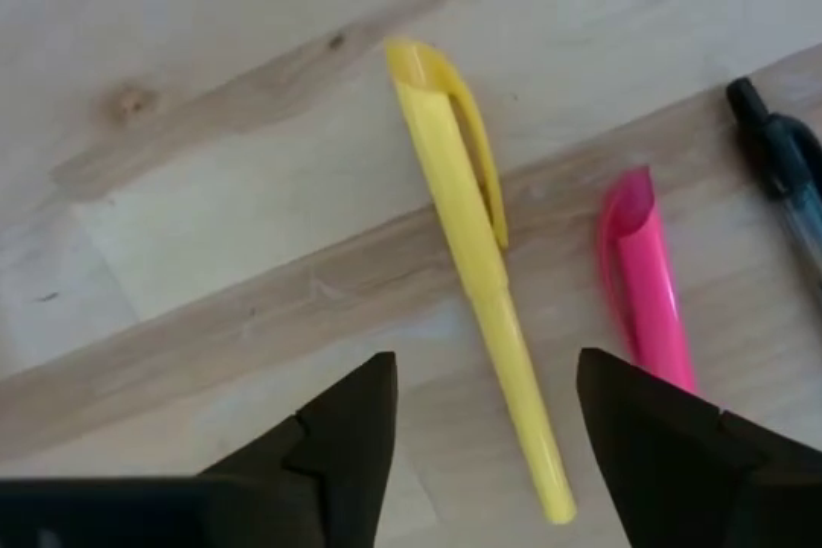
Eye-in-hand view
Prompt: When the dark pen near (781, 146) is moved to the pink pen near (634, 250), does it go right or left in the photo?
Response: Left

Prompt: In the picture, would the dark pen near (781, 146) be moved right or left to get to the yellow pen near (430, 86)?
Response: Left

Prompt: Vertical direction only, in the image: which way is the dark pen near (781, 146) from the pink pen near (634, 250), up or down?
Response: Up

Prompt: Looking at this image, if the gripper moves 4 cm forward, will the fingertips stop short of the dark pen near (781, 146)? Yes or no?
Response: No

